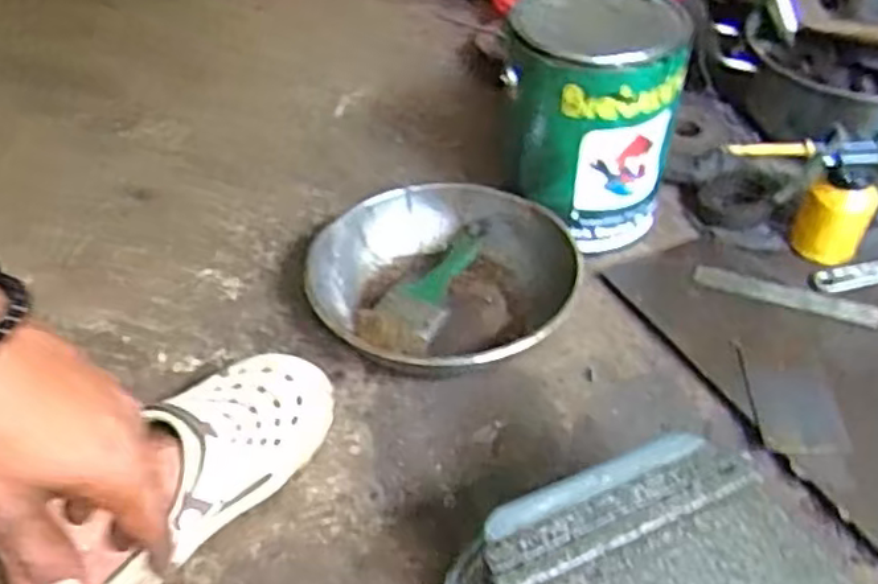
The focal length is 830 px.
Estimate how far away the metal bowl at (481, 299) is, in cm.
77.7
